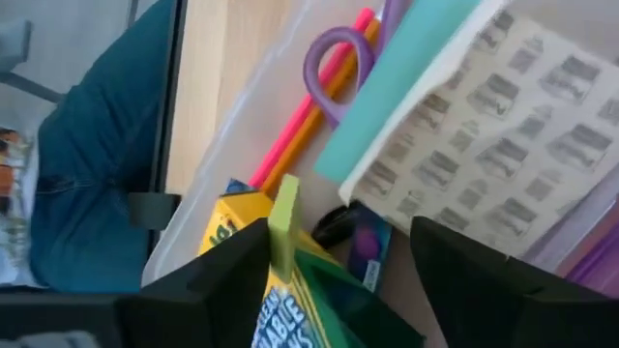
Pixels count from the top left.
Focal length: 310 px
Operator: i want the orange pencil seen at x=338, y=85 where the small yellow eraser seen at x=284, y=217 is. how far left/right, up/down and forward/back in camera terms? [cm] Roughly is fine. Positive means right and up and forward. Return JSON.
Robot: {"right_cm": -2, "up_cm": -6, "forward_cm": -5}
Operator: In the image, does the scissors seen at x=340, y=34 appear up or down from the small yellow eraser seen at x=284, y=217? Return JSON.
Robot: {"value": "up"}
